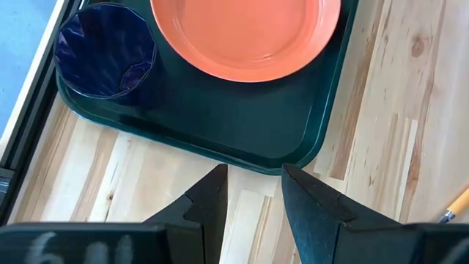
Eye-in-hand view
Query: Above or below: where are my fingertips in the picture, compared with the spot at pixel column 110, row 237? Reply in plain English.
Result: In the picture, the fingertips are above the spot at pixel column 110, row 237.
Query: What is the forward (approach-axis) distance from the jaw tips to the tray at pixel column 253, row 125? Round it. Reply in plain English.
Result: The forward distance from the fingertips along the gripper's pointing direction to the tray at pixel column 253, row 125 is 8 inches.
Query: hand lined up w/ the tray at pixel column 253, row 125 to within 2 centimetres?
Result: no
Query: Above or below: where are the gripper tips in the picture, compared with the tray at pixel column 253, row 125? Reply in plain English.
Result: The gripper tips appear below the tray at pixel column 253, row 125 in the picture.
